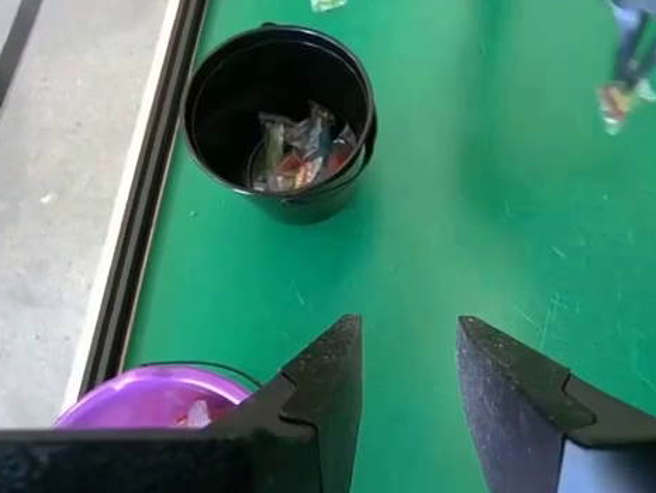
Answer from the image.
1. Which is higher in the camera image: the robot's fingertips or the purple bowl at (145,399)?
the robot's fingertips
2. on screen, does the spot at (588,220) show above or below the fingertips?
above
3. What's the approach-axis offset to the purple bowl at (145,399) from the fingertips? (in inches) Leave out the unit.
5.8
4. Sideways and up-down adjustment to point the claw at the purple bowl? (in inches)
left: 6.1 / down: 5.2
